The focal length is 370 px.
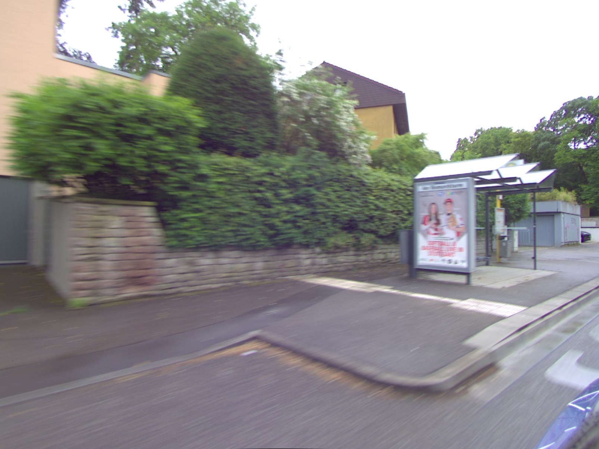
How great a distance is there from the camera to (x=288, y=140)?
10457 mm

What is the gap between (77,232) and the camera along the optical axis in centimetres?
586

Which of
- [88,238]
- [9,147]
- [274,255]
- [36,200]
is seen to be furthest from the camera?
[36,200]

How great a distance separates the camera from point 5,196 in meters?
9.15

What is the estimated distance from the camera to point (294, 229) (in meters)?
8.68

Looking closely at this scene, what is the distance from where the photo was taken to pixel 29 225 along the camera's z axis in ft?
31.1

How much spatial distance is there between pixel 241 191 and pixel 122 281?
2875 mm

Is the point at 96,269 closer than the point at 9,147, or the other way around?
the point at 96,269

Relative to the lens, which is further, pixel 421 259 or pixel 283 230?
pixel 421 259

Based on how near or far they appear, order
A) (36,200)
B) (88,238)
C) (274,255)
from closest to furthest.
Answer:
1. (88,238)
2. (274,255)
3. (36,200)

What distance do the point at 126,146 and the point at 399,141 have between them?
9757 millimetres

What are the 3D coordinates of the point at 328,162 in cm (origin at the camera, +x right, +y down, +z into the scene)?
(85, -176, 1104)

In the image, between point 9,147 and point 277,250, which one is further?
point 277,250

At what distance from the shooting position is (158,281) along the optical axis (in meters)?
6.78

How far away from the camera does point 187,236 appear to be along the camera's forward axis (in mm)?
7018

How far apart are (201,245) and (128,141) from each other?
2.29 metres

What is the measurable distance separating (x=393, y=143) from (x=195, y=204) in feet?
26.9

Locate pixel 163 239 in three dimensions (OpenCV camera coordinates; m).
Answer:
(-2.54, 0.27, 6.83)

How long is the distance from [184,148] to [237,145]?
4.94 feet

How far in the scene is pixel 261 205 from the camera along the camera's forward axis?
8.15 meters

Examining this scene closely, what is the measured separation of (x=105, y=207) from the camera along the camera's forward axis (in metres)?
6.13

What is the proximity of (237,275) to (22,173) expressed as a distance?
14.6 feet

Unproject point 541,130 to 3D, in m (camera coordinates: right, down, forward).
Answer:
(32.02, -11.99, 50.59)
